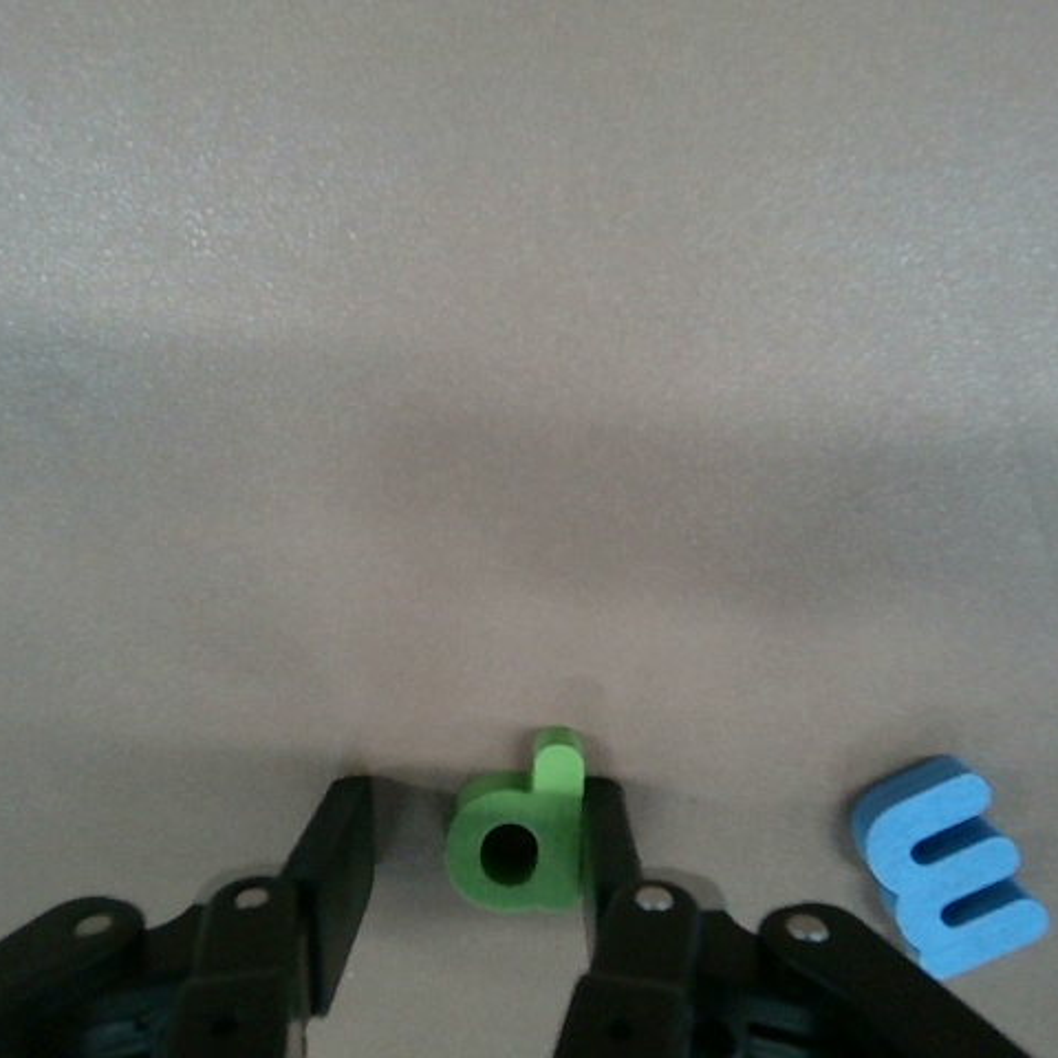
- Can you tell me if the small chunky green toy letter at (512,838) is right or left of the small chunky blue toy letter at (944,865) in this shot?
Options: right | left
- left
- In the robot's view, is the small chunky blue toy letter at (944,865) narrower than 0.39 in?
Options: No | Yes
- No
